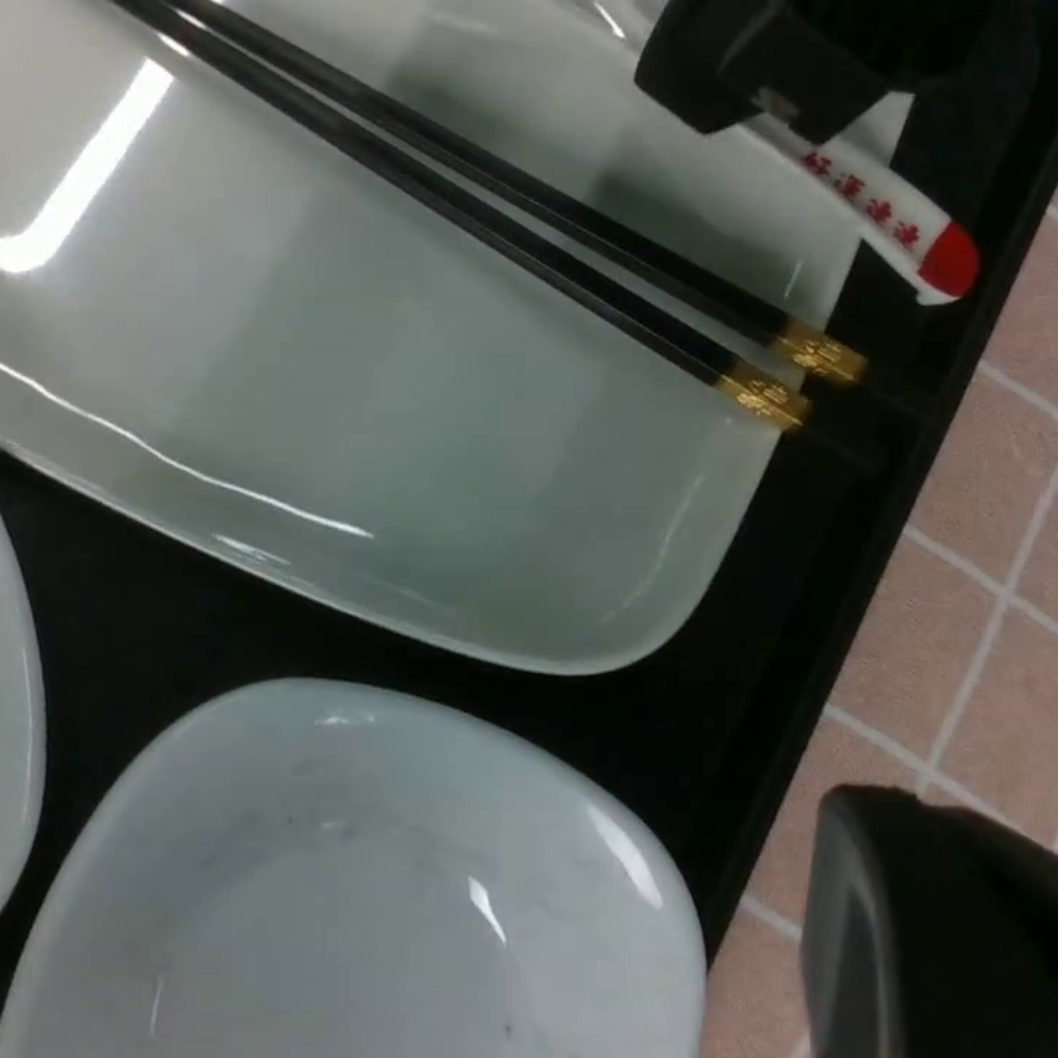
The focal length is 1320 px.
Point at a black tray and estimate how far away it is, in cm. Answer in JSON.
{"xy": [163, 626], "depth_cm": 26.7}
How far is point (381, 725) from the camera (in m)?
0.251
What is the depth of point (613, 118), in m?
0.300
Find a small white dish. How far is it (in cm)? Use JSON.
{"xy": [353, 886], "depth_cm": 26.5}
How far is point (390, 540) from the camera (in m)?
0.274
